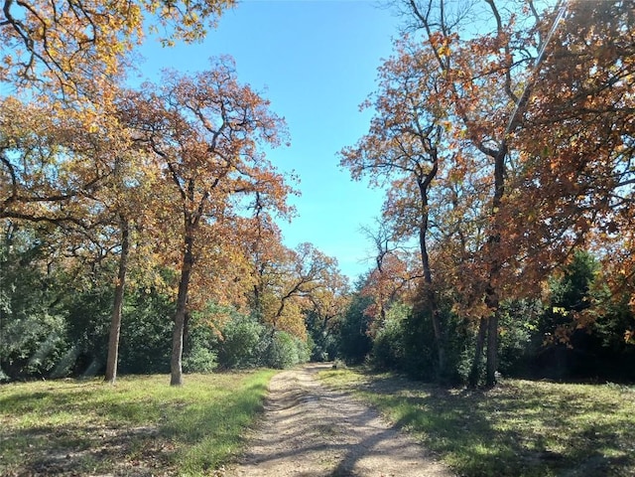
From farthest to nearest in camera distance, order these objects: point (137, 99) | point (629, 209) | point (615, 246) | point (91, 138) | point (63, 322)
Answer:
point (63, 322) → point (137, 99) → point (91, 138) → point (615, 246) → point (629, 209)

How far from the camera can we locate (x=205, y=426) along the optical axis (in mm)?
9492

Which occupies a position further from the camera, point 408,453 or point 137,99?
point 137,99

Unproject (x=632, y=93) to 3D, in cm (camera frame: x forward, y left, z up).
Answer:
(780, -523, 240)

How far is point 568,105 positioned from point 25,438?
1023 cm

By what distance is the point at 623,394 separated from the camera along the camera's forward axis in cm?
1520

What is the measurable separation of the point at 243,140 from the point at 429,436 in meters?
13.8

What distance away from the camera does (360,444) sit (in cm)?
871

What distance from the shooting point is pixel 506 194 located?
987 centimetres

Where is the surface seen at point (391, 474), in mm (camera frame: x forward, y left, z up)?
(6844, -1077, -3434)

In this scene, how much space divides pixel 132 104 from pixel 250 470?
14206mm

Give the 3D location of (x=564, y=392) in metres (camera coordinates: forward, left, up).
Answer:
(15.95, -8.37, -5.21)

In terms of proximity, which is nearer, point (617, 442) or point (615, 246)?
point (617, 442)

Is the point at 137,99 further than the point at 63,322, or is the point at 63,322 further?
the point at 63,322

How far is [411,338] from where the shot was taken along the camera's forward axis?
81.2ft

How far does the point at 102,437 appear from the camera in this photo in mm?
8664

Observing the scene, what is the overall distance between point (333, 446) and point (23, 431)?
5902mm

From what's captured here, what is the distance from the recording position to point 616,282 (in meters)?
8.62

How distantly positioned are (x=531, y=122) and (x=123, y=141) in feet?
39.4

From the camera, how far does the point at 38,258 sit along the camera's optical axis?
20688 mm

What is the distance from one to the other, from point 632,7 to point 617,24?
23 centimetres

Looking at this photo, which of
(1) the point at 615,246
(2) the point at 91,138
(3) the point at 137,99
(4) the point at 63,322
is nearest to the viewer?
(1) the point at 615,246

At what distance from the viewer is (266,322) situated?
1801 inches
